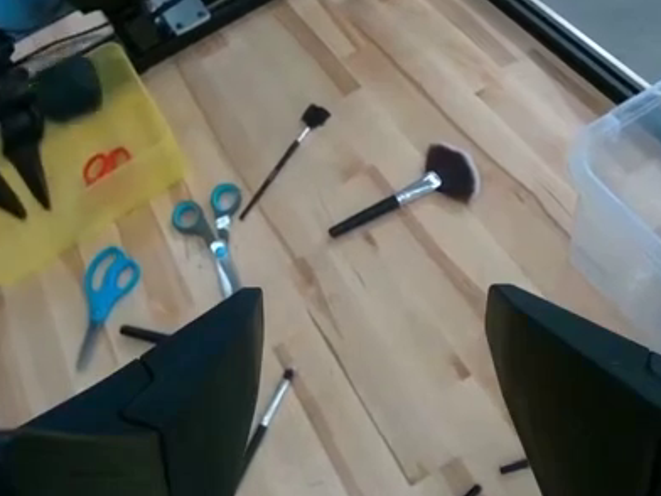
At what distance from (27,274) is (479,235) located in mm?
460

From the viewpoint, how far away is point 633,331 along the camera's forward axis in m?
0.434

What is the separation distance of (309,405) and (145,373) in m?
0.406

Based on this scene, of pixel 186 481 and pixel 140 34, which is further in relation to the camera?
pixel 140 34

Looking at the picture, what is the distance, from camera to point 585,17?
5.511 feet

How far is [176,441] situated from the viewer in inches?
2.47

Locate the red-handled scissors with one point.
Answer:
(105, 169)

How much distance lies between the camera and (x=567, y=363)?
8.3cm

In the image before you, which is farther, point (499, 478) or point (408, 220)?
point (408, 220)

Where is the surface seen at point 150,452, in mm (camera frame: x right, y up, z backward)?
(-18, -21, -57)

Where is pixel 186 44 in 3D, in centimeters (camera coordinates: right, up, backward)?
(-18.3, 25.8, -68.7)

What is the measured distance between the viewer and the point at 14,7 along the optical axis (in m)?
2.315

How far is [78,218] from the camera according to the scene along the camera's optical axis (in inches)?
21.95

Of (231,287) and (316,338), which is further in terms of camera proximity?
(231,287)

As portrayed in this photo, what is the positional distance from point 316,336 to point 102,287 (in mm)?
228

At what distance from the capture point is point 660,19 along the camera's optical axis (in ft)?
5.306

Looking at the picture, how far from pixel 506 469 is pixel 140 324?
1.125 ft

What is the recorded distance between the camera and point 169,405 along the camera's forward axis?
0.063 meters

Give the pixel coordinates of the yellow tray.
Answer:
[145, 132]
